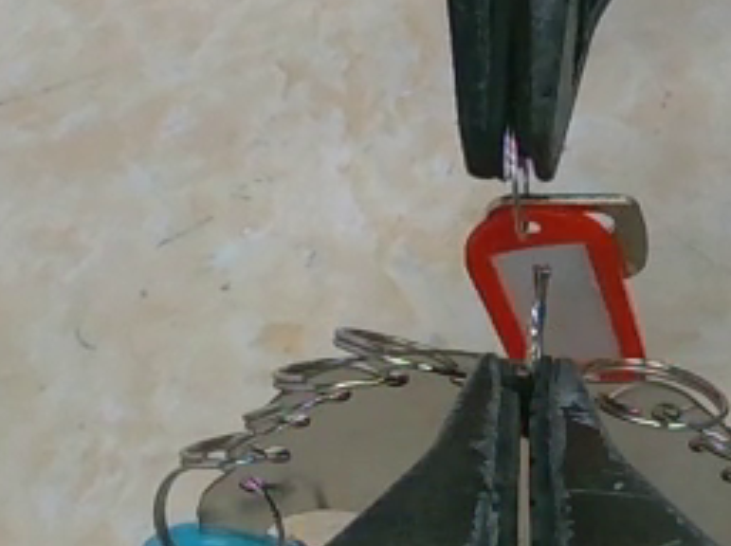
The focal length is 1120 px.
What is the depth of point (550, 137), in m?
0.14
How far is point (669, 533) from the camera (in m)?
0.09
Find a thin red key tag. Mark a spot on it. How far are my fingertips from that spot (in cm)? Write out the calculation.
Where the fingertips would meet: pixel (530, 389), depth ≈ 14.9 cm
Thin red key tag: pixel (587, 243), depth ≈ 15.4 cm
Ahead = object depth - fingertip depth = 15.4 - 14.9 = 0.5 cm
Right of the fingertips ≈ 0.8 cm
Down from the fingertips ≈ -2.0 cm
Straight-line distance = sqrt(ahead^2 + right^2 + down^2) = sqrt(0.5^2 + 0.8^2 + (-2.0)^2) = 2.2 cm
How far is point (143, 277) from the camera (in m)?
0.42
